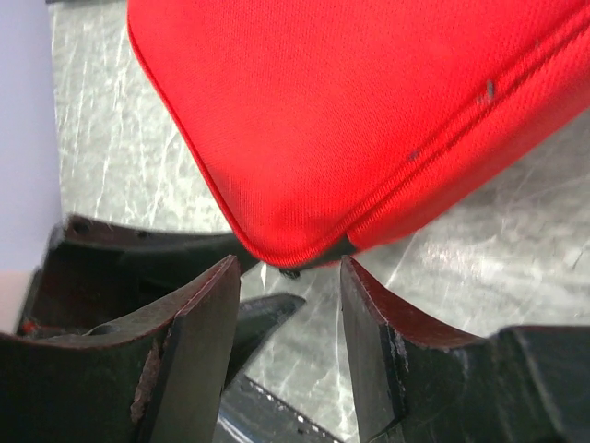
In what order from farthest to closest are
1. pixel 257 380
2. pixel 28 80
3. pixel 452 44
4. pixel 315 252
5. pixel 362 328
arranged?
1. pixel 28 80
2. pixel 257 380
3. pixel 315 252
4. pixel 452 44
5. pixel 362 328

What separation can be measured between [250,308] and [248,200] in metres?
0.05

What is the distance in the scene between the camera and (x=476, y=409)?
0.04 m

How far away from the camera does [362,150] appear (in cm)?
14.4

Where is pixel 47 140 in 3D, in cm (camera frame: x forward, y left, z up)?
(63.0, 44.8, 13.8)

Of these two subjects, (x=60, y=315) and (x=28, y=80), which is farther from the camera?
(x=28, y=80)

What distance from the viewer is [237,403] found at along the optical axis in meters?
0.37

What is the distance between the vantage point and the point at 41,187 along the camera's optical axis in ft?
2.10

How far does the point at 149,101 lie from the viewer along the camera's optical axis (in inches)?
16.19

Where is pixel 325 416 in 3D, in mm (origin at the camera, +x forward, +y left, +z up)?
(302, -20, -165)

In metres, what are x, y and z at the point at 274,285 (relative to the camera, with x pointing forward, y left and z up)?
(0.321, 0.025, -0.058)

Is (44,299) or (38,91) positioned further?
(38,91)

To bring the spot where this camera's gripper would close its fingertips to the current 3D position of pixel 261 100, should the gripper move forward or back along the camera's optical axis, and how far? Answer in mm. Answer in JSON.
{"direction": "forward", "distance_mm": 23}

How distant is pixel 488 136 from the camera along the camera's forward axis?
11.6cm

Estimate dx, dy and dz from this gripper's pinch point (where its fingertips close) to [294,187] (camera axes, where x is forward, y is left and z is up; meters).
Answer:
(0.016, -0.002, 0.033)

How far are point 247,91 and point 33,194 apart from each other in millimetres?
641

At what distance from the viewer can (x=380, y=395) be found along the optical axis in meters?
0.07

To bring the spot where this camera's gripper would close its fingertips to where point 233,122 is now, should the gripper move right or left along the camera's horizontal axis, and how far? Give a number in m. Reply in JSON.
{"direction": "left", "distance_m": 0.030}

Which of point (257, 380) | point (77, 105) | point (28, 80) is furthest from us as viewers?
point (28, 80)

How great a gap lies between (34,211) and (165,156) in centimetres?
40.8

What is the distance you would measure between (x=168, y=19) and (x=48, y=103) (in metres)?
0.56

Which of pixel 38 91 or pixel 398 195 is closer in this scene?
pixel 398 195

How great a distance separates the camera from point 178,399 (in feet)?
0.26

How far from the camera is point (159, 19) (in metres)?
0.21

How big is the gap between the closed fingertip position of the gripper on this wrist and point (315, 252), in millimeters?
21

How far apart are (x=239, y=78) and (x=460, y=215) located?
14.7 cm
